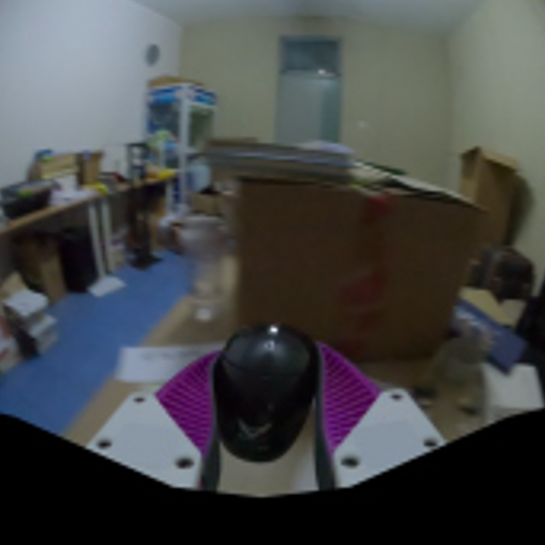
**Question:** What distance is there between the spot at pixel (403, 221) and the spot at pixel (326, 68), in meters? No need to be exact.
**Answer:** 3.8 m

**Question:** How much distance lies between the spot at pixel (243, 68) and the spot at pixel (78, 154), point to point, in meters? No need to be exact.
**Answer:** 2.7 m

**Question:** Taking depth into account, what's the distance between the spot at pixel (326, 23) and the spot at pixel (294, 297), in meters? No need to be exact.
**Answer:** 4.3 m

